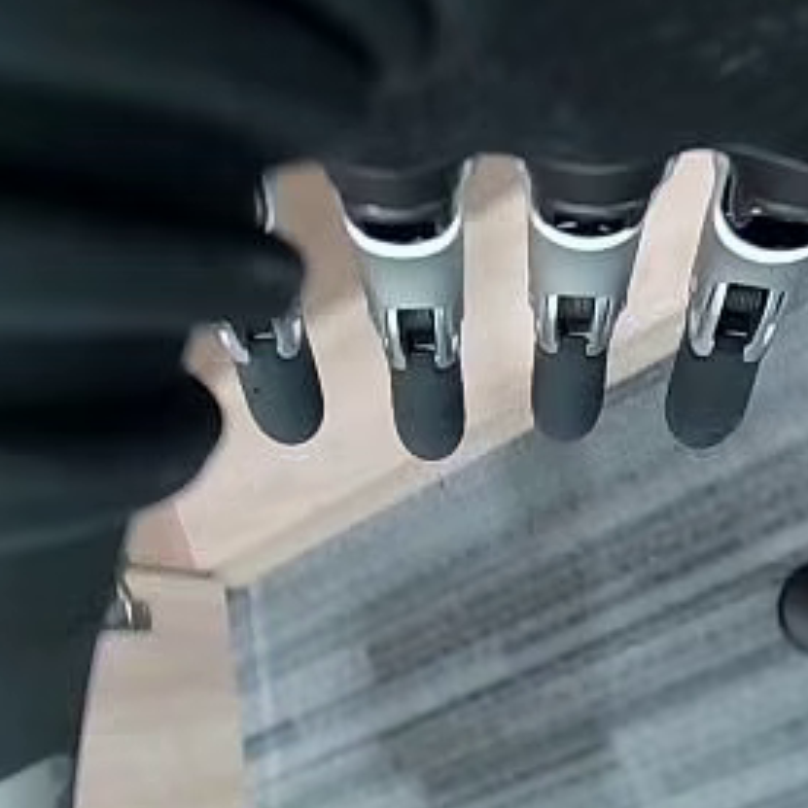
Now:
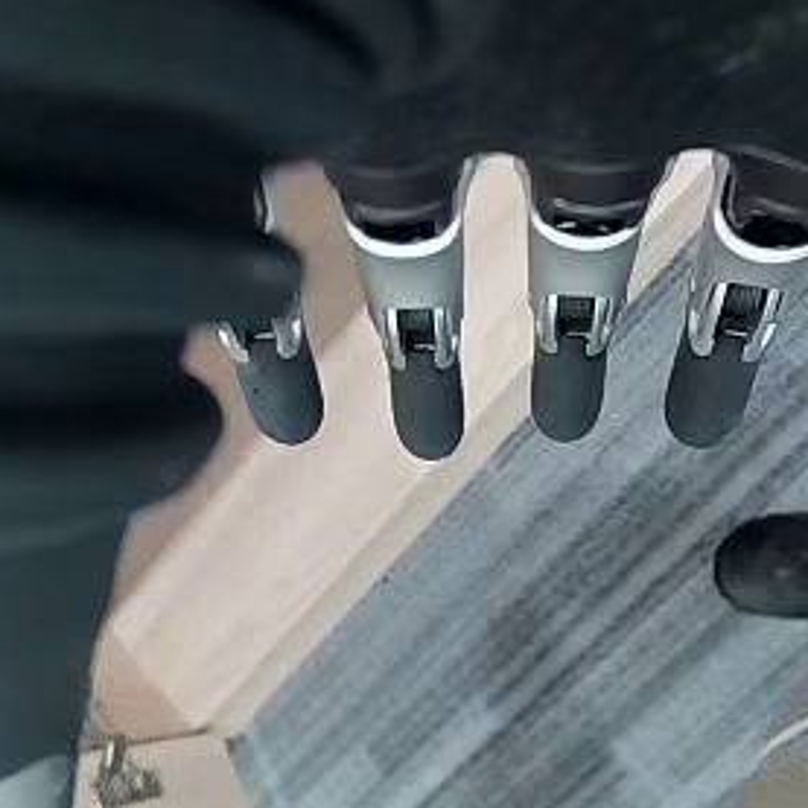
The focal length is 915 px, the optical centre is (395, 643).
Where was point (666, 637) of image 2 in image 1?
[707, 646]
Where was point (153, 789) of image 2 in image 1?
[141, 621]
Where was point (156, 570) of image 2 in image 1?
hidden
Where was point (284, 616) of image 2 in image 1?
[328, 493]
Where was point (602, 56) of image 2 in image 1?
on the gripper
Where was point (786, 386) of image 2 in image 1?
out of view
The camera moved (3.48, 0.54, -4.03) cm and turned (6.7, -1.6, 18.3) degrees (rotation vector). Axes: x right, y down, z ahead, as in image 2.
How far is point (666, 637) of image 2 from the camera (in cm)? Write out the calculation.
In image 1: (707, 646)
Lens distortion: small
Without the rotation = (707, 646) rotated by (-6.7, 1.6, -18.3) degrees = (738, 649)
Parallax in x = 738 − 666 = 72 px
Pixels from centre = 738 − 395 = 343 px
Depth = (focal length × move right − pixels from centre × move ahead) / parallax = (915 × 3.48 − 343 × (-4.03)) / 72 = (3184.2 − (-1382.29)) / 72 = 4566.49 / 72 = 63.4 cm
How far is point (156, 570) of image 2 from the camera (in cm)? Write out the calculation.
In image 1: hidden, so can't triangulate
Estimated depth ≈ 68.8 cm
